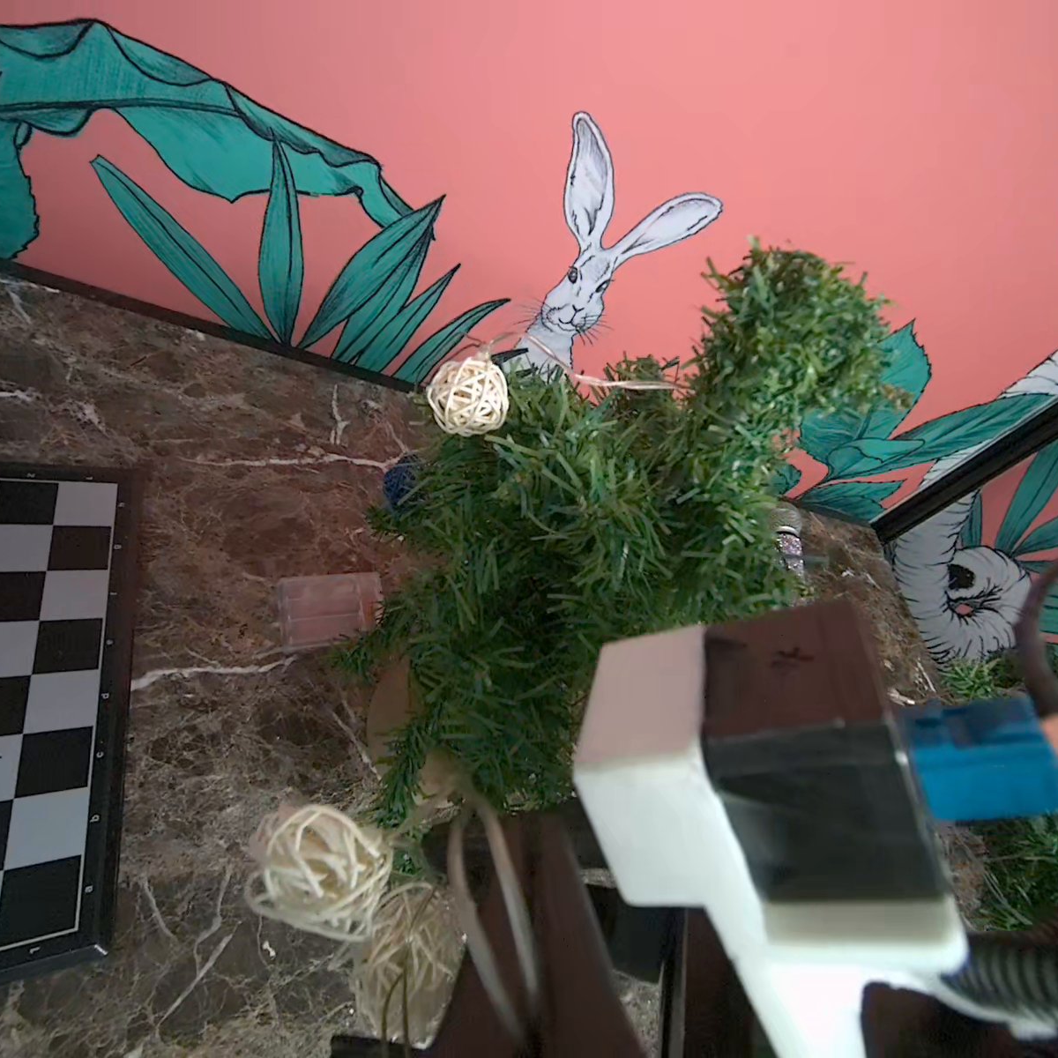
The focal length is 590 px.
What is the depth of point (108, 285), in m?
0.550
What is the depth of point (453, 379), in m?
0.232
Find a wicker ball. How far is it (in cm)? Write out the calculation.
Position in the image: (466, 387)
Endpoints: (430, 408), (506, 385)
Span in pixels = √((506 - 430)² + (408 - 385)²) = 79 px
Real span ≈ 3.1 cm
Depth = focal length · real span / span in pixels = 590 · 3.1 / 79 = 23.2 cm
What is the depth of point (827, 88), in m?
0.487
